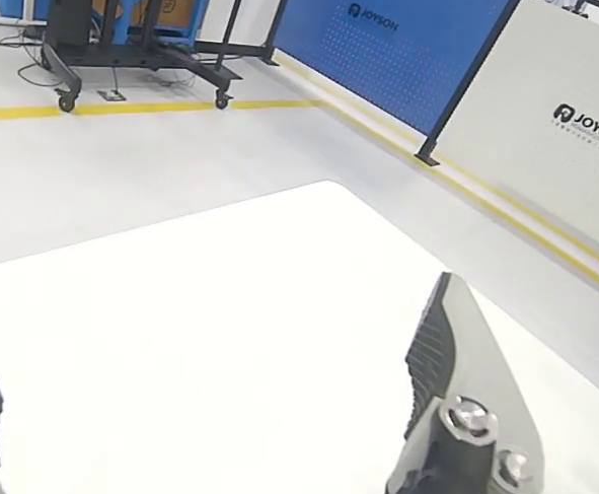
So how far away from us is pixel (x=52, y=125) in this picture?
1.9 m.
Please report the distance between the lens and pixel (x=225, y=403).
0.4 m.
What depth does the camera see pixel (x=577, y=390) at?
0.6 m.
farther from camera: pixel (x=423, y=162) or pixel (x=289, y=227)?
Pixel (x=423, y=162).
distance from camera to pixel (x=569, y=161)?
2.7 m.
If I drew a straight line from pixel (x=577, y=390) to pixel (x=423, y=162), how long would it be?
2.6 m.
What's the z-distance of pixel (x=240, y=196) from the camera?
2.1 m.
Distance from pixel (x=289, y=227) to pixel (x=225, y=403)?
0.3 m.
